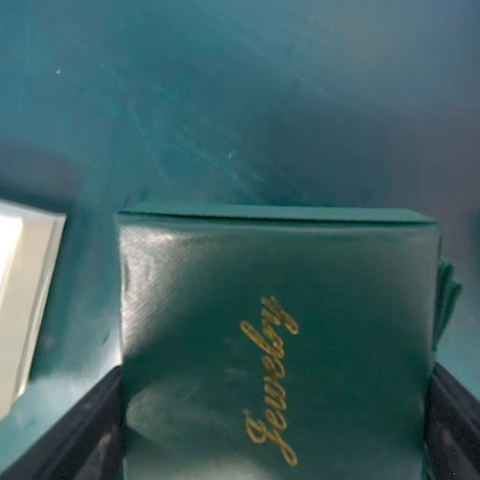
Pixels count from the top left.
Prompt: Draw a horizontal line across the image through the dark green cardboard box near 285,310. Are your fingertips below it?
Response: yes

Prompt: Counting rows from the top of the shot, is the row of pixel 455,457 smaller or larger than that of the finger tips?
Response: larger

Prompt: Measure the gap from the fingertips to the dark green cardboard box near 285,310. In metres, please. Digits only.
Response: 0.031

